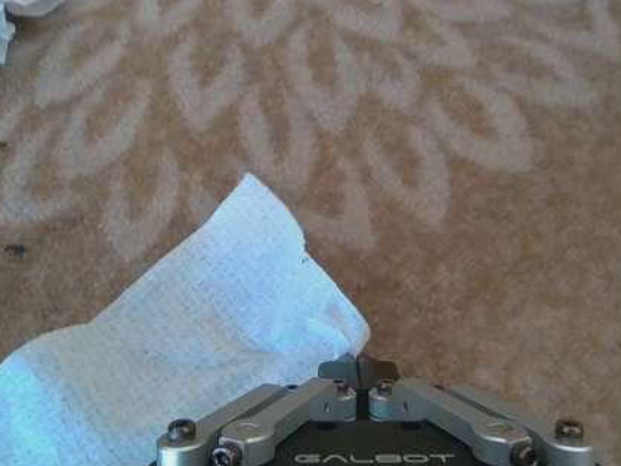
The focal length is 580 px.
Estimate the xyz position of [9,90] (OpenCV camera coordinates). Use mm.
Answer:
(-157, -74, 305)

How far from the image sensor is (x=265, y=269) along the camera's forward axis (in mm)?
259

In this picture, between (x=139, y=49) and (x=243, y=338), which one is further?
(x=139, y=49)

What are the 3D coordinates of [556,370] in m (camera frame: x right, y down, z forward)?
(0.106, 0.059, 0.244)

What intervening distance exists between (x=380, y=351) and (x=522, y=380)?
6.1 cm

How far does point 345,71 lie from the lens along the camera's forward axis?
303 millimetres

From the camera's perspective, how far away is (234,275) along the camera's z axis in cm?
25.9

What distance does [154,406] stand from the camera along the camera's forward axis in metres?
0.24

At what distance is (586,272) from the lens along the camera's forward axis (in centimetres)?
25.8

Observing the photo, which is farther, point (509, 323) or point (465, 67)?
point (465, 67)

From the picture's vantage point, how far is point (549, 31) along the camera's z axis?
30.2 cm

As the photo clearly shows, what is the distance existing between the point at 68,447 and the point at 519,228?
8.55 inches

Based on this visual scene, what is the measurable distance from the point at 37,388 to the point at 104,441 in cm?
3.7

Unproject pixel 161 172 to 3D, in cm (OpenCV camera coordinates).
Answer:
(-7.2, -2.9, 28.5)

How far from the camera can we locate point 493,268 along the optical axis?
0.26 m

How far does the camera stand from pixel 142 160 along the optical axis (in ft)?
0.94

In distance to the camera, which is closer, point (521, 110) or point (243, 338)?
point (243, 338)

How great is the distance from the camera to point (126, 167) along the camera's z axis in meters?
0.29

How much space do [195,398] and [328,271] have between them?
0.08 meters

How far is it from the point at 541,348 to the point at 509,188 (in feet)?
0.25
